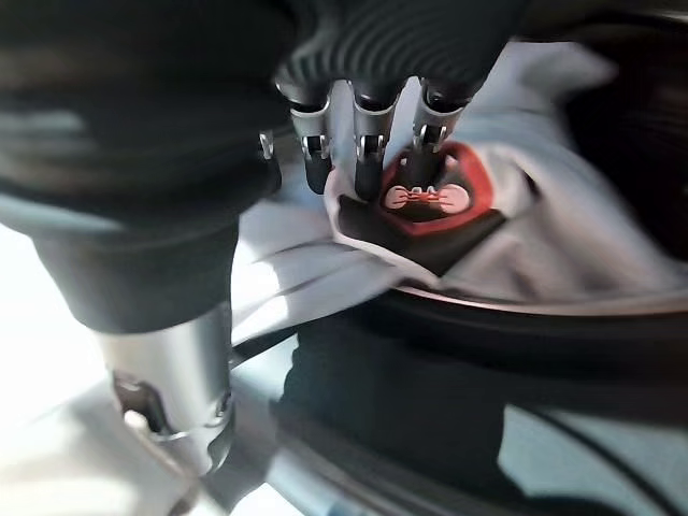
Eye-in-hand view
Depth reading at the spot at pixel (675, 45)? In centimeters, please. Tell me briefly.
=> About 17.5 centimeters from the camera.
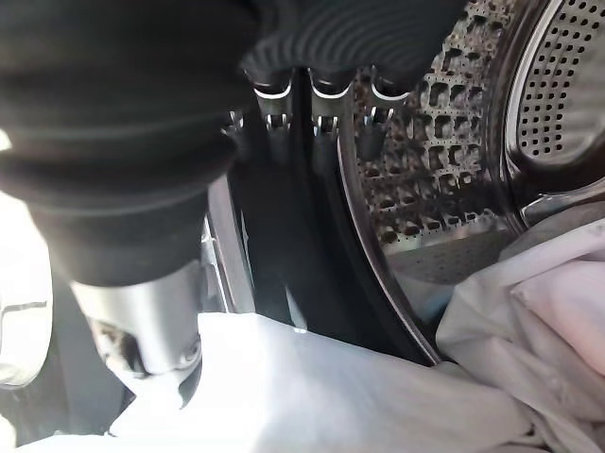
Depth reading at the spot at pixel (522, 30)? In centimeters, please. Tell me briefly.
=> About 35.5 centimeters from the camera.
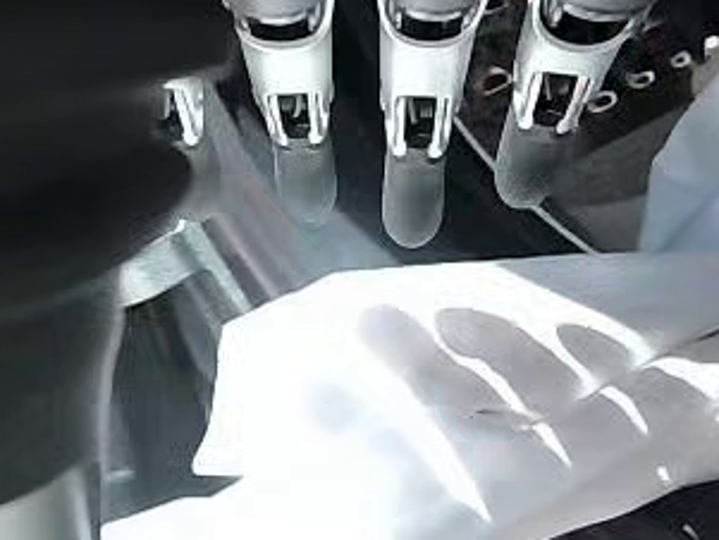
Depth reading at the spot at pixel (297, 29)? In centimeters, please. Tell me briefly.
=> About 13.4 centimeters from the camera.
